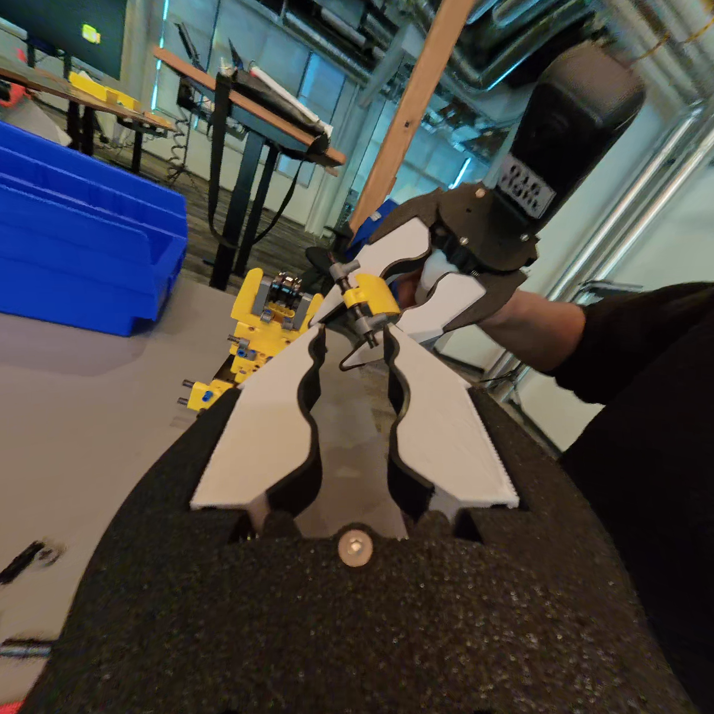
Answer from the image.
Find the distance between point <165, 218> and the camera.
I'd estimate 390 mm.
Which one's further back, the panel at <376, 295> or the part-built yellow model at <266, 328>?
Probably the part-built yellow model.
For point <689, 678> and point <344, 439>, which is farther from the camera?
Point <344, 439>, it's more distant.
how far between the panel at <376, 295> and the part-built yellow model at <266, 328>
Looks like 127 mm.
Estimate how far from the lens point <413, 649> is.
Looks like 41 mm.
